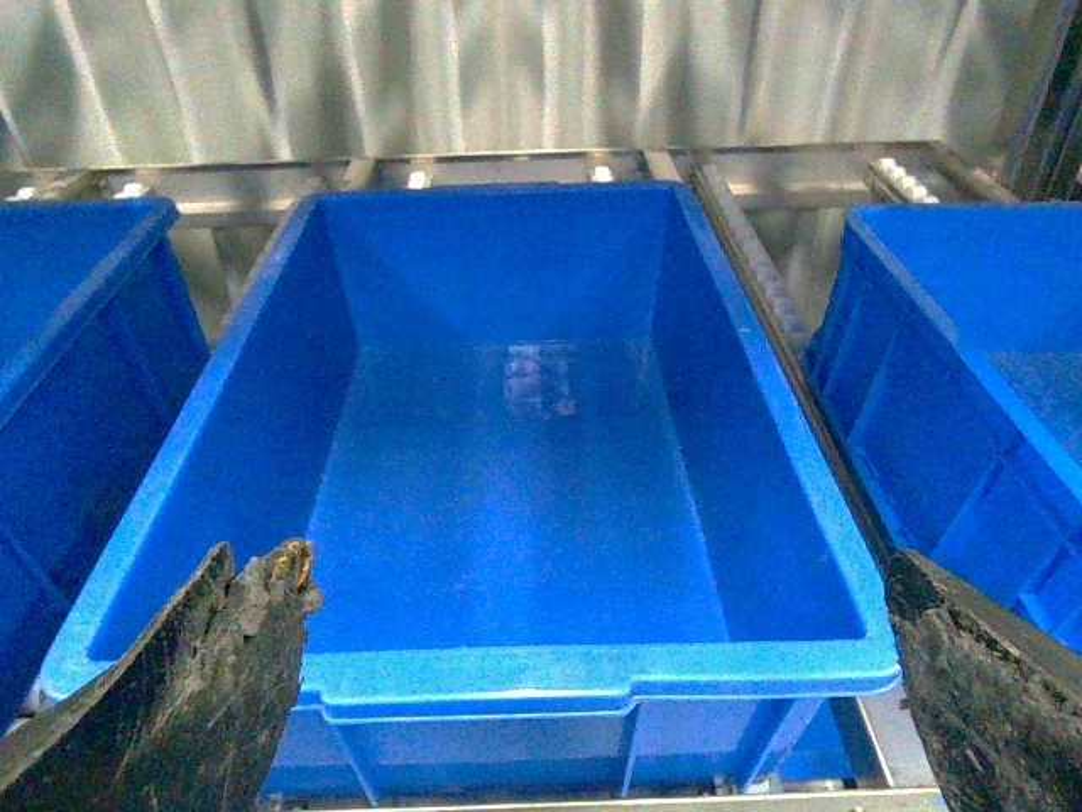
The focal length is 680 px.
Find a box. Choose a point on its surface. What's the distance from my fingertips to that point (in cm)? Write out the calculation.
Where the fingertips would meet: pixel (594, 565), depth ≈ 10.0 cm
Box: pixel (592, 675), depth ≈ 26.1 cm
Ahead = object depth - fingertip depth = 26.1 - 10.0 = 16.1 cm
Right of the fingertips ≈ 1.2 cm
Down from the fingertips ≈ 7.9 cm
Total distance = sqrt(ahead^2 + right^2 + down^2) = sqrt(16.1^2 + 1.2^2 + 7.9^2) = 18.0 cm
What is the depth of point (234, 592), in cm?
8.6
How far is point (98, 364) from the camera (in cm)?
51.3
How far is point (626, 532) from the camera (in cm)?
53.9
